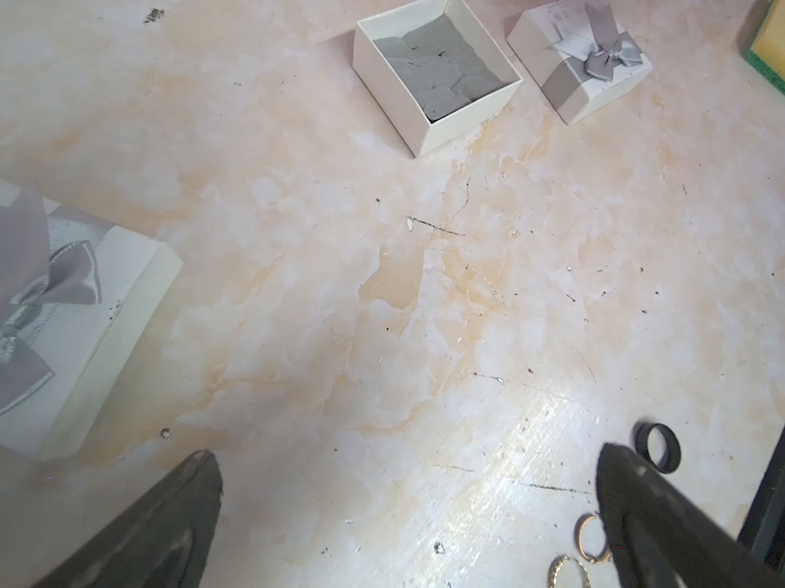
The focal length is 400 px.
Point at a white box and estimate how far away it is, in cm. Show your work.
Location: (425, 134)
Edge pixels: (393, 9), (475, 126)
Size in the image = sqrt((475 - 393)^2 + (126 - 9)^2) = 143 px
Physical size ≈ 8.5 cm
Depth = focal length * physical size / size in the image = 400 * 8.5 / 143 = 23.8 cm
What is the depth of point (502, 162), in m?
0.253
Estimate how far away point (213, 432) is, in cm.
16.6
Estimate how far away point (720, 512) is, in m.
0.214
